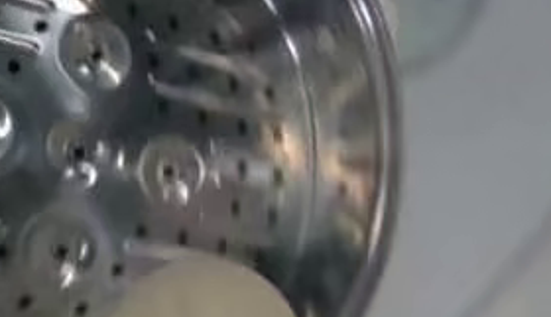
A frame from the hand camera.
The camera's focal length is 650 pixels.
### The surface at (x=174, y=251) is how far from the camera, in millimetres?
346 mm.

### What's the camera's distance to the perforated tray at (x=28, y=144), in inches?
12.3 in.

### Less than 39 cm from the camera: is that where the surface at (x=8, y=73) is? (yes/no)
Yes.

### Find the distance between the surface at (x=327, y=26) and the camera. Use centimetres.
35.0 cm.

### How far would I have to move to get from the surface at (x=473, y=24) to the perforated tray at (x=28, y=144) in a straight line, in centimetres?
48.0 cm.

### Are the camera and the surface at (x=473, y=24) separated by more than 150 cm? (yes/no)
No.

